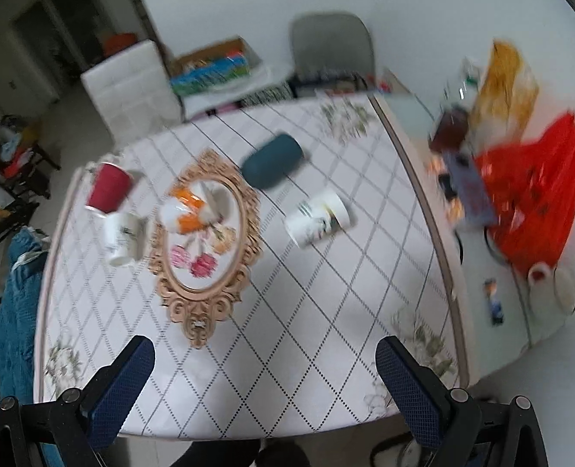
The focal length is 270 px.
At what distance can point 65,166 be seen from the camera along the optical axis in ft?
5.852

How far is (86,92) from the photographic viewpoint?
2.598 metres

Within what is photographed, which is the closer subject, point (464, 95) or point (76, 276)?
point (464, 95)

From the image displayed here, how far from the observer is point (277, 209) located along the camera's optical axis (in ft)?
1.511

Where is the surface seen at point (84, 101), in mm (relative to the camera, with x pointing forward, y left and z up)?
(2446, 2617, 1886)

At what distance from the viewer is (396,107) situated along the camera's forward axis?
23.46 inches

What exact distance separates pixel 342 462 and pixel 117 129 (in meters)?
1.827

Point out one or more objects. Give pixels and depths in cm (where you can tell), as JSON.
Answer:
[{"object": "ornate oval mat", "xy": [207, 297], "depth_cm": 39.5}, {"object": "red bag", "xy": [534, 193]}, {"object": "red cup", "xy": [108, 187], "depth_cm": 46.2}, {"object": "white printed cup", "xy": [317, 221], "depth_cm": 38.2}, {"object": "dark teal cup", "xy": [272, 162], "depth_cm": 45.0}]

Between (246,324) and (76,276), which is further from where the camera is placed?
(76,276)

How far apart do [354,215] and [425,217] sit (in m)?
0.136

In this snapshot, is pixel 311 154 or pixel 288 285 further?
pixel 311 154

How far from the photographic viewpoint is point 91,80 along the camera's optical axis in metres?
0.829

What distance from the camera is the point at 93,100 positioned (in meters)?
0.903

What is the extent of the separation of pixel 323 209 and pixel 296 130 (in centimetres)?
25.9

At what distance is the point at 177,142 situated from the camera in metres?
0.578

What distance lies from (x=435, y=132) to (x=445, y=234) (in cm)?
22.9

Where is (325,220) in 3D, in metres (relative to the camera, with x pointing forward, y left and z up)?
(0.383, -0.055, 0.019)

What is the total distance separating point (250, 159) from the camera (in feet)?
1.480
